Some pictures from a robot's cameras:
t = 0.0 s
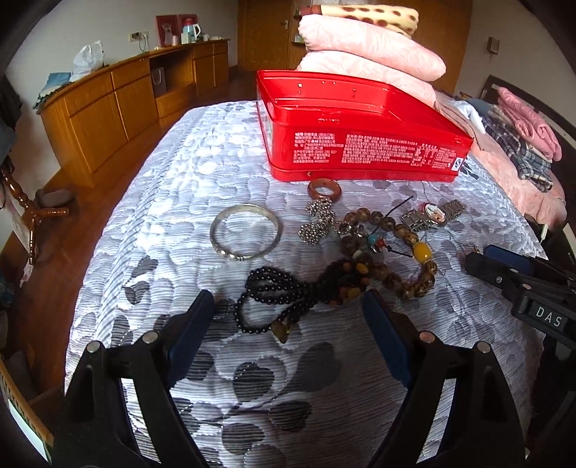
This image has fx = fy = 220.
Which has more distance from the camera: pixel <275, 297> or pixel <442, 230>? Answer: pixel <442, 230>
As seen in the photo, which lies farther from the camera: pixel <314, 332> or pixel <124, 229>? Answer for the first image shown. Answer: pixel <124, 229>
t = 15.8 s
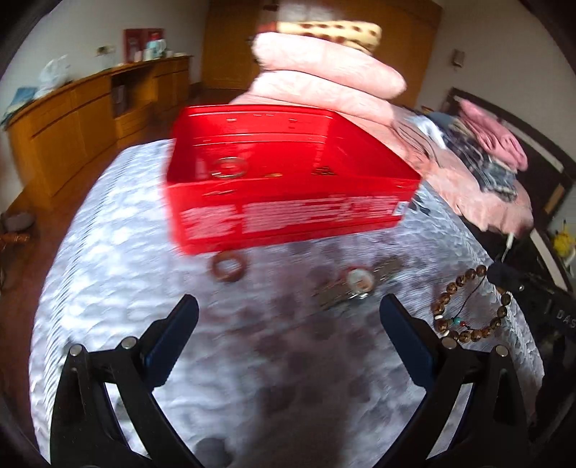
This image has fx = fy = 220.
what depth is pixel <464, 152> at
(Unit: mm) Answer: about 844 mm
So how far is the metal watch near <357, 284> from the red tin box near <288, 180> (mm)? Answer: about 99 mm
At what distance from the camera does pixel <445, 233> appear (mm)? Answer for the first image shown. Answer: about 173 mm
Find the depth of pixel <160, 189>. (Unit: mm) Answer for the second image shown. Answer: about 226 mm
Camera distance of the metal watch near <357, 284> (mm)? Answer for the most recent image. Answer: about 173 mm
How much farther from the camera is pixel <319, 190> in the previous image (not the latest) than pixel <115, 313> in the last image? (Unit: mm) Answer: 74 mm
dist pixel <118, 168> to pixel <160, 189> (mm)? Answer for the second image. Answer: about 115 mm
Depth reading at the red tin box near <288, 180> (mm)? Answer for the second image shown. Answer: about 150 mm
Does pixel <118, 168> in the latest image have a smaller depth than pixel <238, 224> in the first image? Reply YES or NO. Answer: NO
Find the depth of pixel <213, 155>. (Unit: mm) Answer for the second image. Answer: about 307 mm
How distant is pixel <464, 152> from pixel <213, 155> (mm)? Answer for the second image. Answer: about 1221 mm
